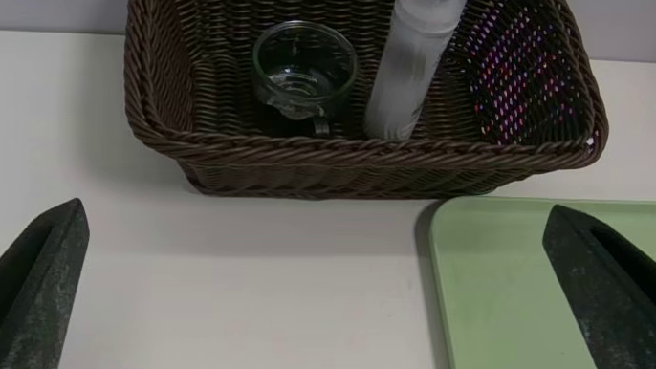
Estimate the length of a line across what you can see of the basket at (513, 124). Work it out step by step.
Real size ≈ 29.9 cm
Opposite edges: (124, 55), (591, 73)
Size in pixels = √((591 - 124)² + (73 - 55)²) = 467 px
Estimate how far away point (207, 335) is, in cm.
39.5
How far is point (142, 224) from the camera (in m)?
0.43
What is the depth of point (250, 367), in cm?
38.6
